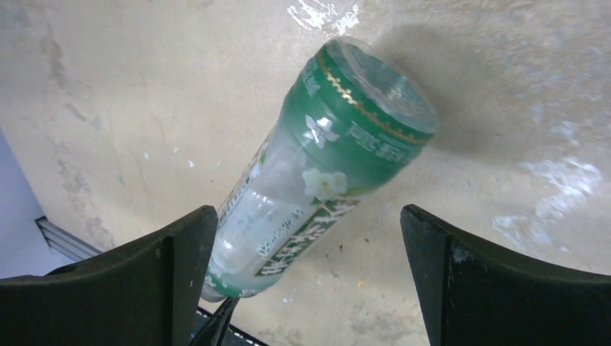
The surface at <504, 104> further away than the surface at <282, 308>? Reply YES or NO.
NO

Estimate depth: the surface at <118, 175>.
15.1 inches

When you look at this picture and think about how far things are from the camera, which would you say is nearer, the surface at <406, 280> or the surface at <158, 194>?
the surface at <406, 280>

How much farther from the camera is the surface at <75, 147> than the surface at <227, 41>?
7.7 inches

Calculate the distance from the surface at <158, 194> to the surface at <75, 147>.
6.6 inches

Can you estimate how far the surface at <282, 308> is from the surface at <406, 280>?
6.0 inches

